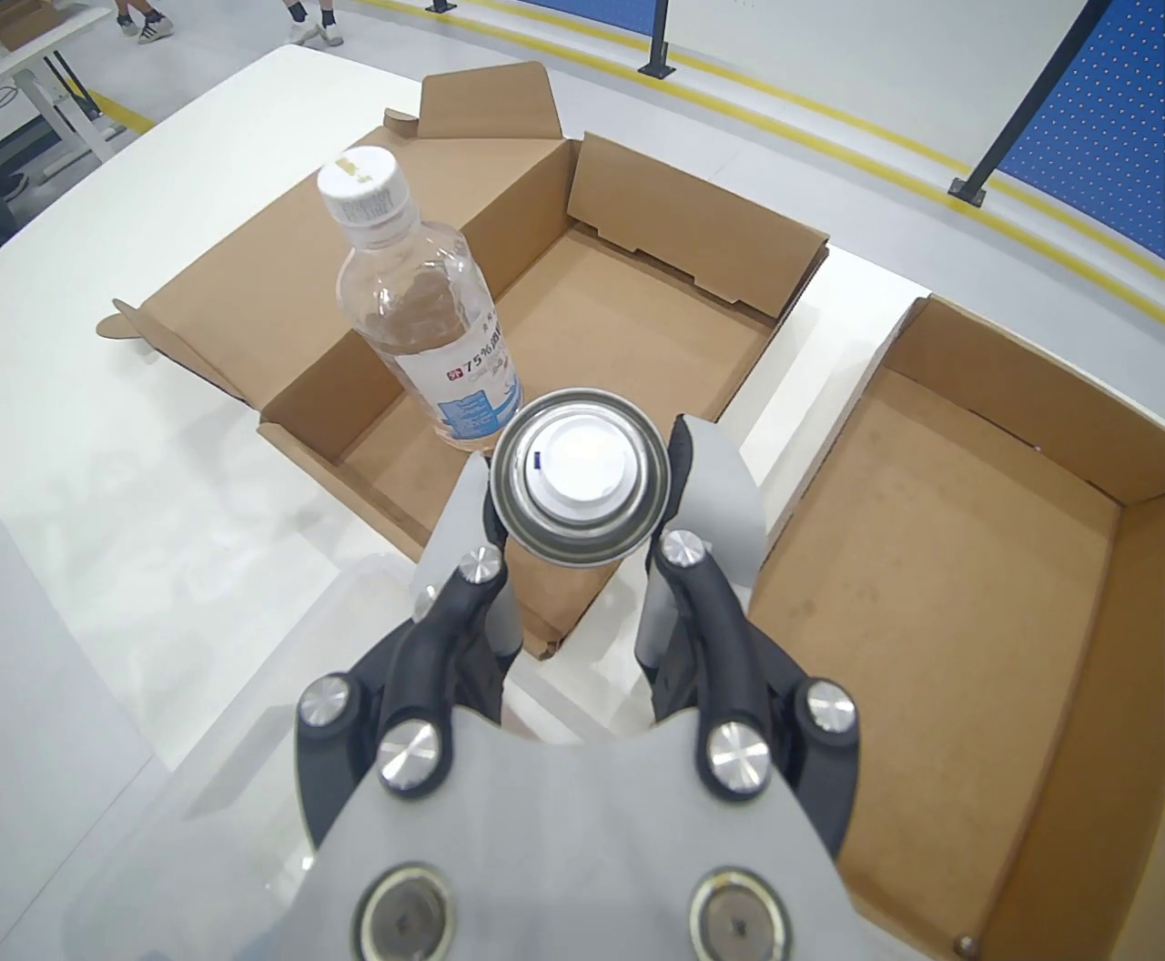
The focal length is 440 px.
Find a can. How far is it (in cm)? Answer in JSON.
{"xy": [580, 475], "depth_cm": 8.6}
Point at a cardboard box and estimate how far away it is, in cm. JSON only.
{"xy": [633, 278], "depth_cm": 36.2}
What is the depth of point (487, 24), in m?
2.300
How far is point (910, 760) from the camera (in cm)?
22.6
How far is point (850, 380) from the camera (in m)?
0.322
